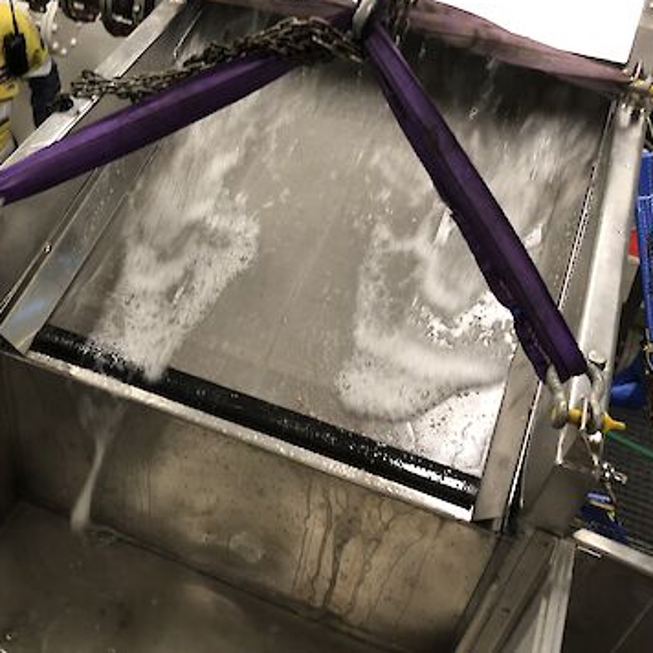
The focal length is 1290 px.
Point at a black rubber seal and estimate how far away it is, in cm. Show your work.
Location: (268, 419)
Opposite edges: (37, 338), (477, 492)
Size in pixels = √((477 - 37)² + (492 - 338)²) = 466 px
True size ≈ 104.6 cm
Depth = focal length × true size / size in pixels = 1290 × 104.6 / 466 = 289.6 cm
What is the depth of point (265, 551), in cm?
307.8
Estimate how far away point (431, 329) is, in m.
3.110
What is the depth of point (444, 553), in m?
2.801
